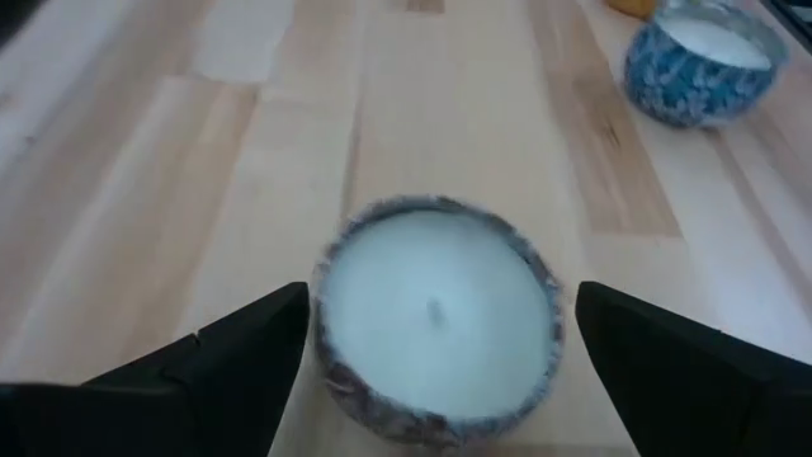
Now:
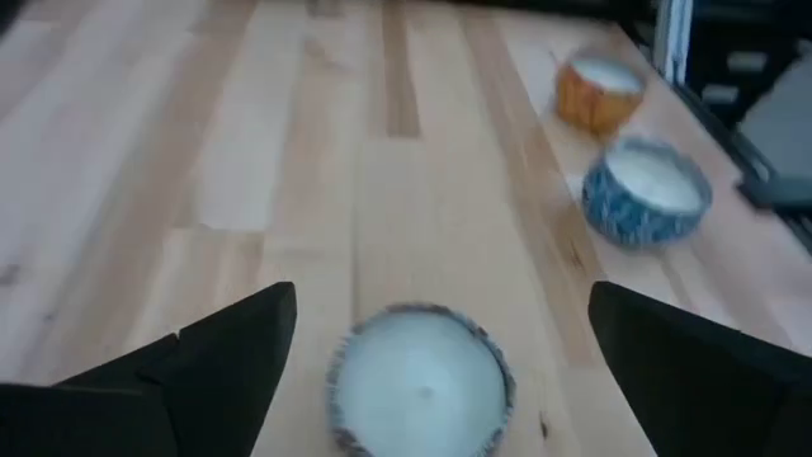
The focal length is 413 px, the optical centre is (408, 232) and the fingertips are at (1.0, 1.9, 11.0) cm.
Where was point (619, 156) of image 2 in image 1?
[672, 16]
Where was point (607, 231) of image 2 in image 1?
[650, 105]
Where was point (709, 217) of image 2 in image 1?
[773, 94]
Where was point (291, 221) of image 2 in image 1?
[293, 77]
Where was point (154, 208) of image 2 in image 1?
[150, 57]
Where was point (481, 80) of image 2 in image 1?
out of view
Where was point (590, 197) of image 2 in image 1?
[634, 62]
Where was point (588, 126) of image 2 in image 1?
[637, 14]
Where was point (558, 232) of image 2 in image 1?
[593, 110]
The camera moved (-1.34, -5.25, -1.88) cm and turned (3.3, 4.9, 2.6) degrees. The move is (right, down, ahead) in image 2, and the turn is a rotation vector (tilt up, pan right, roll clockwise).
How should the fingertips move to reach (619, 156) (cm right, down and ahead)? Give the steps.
In image 1: (672, 16)
Lens distortion: small
Without the rotation = (672, 16) rotated by (-3.3, -4.9, -2.6) degrees = (610, 45)
Disparity in y = 45 − 156 = -111 px
Pixels from centre = 45 − 232 = -187 px
Depth = (focal length × move down − pixels from centre × move ahead) / disparity = (413 × (-5.25) − (-187) × (-1.88)) / (-111) = (-2168.25 − 351.56) / (-111) = -2519.81 / (-111) = 22.7 cm
Right of the camera = (x − centre x) × depth / focal length = (619 − 408) × 22.7 / 413 = 11.6 cm
Down from the camera = (y − centre y) × depth / focal length = (156 − 232) × 22.7 / 413 = -4.2 cm
Offset = (right, down, depth) − fingertips = (11.6, -4.2, 22.7) − (1.0, 1.9, 11.0) = (10.6, -6.1, 11.7) cm
Between the fingers? no
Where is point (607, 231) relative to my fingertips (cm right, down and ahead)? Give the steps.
In image 1: (650, 105)
Lens distortion: small
Without the rotation = (650, 105) rotated by (-3.3, -4.9, -2.6) degrees = (596, 126)
Disparity in y = 126 − 231 = -105 px
Pixels from centre = 126 − 232 = -106 px
Depth = (focal length × move down − pixels from centre × move ahead) / disparity = (413 × (-5.25) − (-106) × (-1.88)) / (-105) = (-2168.25 − 199.28) / (-105) = -2367.53 / (-105) = 22.5 cm
Right of the camera = (x − centre x) × depth / focal length = (607 − 408) × 22.5 / 413 = 10.8 cm
Down from the camera = (y − centre y) × depth / focal length = (231 − 232) × 22.5 / 413 = -0.1 cm
Offset = (right, down, depth) − fingertips = (10.8, -0.1, 22.5) − (1.0, 1.9, 11.0) = (9.8, -2.0, 11.5) cm
Between the fingers? no
